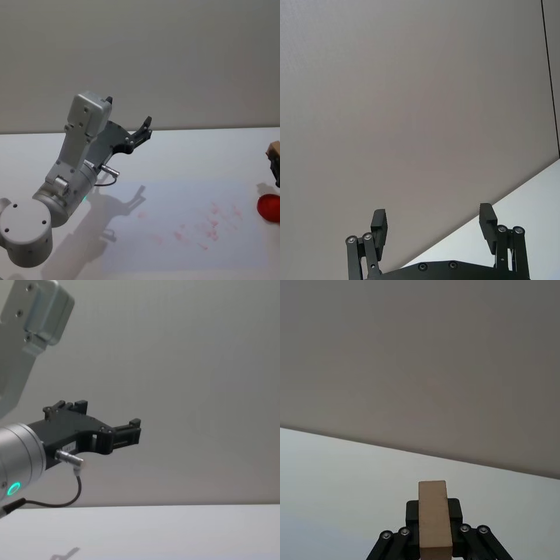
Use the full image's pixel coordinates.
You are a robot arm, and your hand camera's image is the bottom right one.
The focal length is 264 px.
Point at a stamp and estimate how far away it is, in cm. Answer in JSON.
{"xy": [434, 520], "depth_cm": 15.0}
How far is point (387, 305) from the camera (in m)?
0.320
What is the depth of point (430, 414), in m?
0.396
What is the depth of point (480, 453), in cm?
41.2
